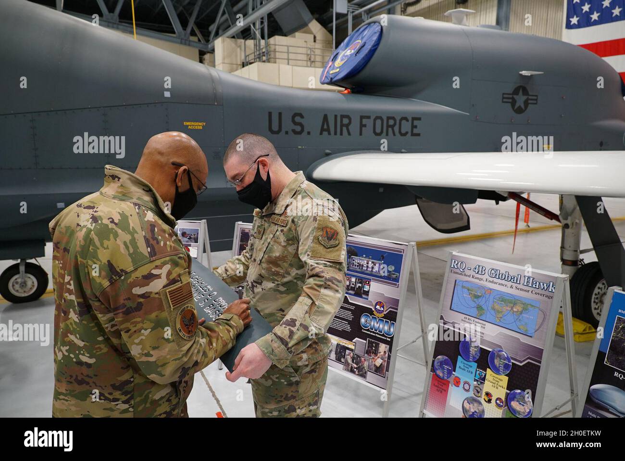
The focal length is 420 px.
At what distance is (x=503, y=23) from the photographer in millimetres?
14039

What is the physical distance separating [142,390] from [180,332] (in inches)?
12.8

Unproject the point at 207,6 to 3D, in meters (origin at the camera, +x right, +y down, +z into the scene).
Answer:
(-5.49, -11.70, 21.75)

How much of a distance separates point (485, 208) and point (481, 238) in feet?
16.9

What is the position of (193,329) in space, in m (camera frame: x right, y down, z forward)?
(-0.42, 0.35, 1.46)

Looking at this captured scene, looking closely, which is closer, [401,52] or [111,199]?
[111,199]

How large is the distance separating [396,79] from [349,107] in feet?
3.04

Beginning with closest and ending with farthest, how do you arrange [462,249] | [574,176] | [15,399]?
[574,176]
[15,399]
[462,249]

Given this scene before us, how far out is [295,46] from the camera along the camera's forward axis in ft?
52.5

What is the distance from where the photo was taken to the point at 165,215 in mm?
1512

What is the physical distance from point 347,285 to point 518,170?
63.6 inches

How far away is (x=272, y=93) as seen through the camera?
4.98 meters

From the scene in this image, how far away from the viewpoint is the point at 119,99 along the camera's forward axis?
13.7ft

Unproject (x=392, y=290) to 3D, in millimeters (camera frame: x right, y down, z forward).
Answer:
(623, 469, 3260)

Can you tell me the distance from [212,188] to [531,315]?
3.41 metres

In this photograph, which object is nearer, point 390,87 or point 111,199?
point 111,199

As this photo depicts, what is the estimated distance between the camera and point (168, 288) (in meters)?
1.39

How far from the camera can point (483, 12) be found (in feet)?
50.5

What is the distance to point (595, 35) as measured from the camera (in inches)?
343

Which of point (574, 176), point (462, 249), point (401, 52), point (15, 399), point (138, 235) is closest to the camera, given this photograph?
point (138, 235)

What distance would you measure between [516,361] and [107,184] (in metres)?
2.40

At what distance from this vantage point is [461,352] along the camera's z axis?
2.74 metres

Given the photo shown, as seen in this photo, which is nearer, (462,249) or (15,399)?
(15,399)
